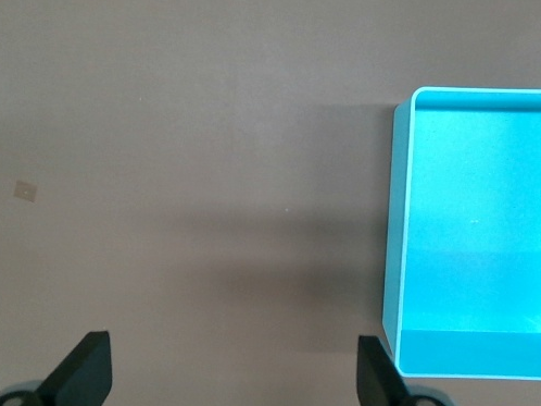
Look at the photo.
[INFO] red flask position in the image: No red flask in this image.
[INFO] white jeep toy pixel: White jeep toy not found.
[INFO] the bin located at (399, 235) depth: 48.9 cm.
